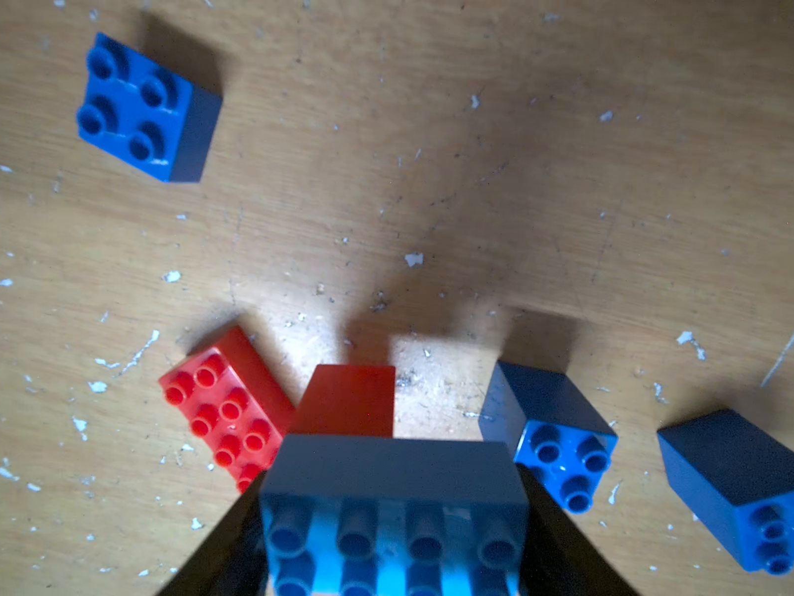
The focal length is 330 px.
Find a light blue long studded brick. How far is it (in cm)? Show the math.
Location: (389, 516)
Edges: (262, 515), (527, 515)
Apparent size = 527 - 262 = 265 px
Physical size: about 5.6 cm
Distance = focal length * physical size / apparent size = 330 * 5.6 / 265 = 7.0 cm
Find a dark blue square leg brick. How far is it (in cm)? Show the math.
Location: (148, 116)
Edges: (120, 159), (168, 70)
Apparent size = sqrt((168 - 120)^2 + (159 - 70)^2) = 101 px
Physical size: about 3.1 cm
Distance = focal length * physical size / apparent size = 330 * 3.1 / 101 = 10.1 cm
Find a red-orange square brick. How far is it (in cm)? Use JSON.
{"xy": [224, 390], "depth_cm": 13.7}
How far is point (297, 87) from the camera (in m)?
0.120
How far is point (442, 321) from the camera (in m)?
0.142
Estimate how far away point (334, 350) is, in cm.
14.9
